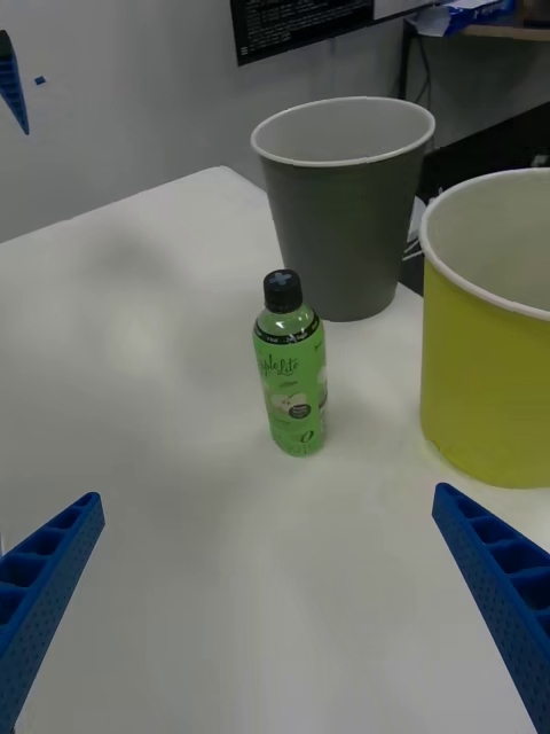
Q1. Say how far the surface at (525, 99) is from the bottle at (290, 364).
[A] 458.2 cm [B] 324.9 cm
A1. B

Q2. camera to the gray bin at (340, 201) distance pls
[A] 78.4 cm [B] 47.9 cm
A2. B

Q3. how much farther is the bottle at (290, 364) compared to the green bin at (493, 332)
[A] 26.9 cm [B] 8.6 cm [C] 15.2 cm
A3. B

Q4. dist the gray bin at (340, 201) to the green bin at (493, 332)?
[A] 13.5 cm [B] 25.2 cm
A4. B

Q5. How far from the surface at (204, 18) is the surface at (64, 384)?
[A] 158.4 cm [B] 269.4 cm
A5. A

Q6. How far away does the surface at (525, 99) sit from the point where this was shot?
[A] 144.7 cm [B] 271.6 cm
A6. B

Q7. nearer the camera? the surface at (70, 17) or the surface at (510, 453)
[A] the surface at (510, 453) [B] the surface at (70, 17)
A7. A

